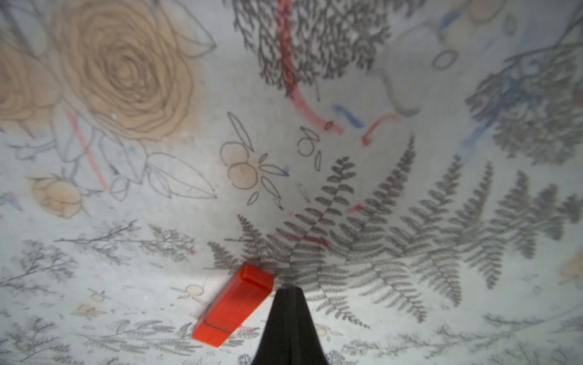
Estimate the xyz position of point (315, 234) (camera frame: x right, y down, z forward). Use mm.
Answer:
(11, 21, 86)

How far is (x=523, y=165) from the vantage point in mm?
71

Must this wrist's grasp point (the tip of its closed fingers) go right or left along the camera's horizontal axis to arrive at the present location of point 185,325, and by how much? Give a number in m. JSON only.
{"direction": "left", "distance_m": 0.059}

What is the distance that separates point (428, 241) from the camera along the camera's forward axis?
0.286 feet

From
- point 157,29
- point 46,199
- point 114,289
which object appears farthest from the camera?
point 114,289

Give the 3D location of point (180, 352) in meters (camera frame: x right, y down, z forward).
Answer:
(-0.068, 0.100, 0.128)

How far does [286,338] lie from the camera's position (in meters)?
0.067

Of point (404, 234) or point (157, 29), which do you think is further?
point (404, 234)

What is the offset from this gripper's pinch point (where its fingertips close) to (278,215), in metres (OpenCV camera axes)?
(-0.005, -0.038, -0.014)

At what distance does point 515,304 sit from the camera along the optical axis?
10.6cm

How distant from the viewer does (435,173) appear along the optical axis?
0.073m

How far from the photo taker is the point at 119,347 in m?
0.126

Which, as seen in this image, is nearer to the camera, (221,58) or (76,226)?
(221,58)

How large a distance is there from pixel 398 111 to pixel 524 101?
0.038 m

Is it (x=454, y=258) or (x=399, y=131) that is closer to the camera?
(x=399, y=131)

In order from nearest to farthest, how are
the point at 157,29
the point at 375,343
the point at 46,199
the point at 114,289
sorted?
the point at 157,29
the point at 46,199
the point at 114,289
the point at 375,343

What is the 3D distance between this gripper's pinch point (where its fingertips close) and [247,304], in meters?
0.020

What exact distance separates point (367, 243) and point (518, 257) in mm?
69

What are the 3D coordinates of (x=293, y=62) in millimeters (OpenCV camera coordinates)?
(1, -32, 58)

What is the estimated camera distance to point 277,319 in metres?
0.073

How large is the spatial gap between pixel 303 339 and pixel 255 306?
0.040m

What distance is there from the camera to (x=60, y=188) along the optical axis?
0.076m

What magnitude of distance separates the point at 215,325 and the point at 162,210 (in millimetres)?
63

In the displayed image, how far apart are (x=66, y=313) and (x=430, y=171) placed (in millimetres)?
189

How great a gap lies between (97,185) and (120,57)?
4.5cm

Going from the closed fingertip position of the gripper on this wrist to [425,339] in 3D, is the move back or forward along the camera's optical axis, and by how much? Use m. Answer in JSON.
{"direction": "forward", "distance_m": 0.026}

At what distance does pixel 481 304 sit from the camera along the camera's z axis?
0.106 m
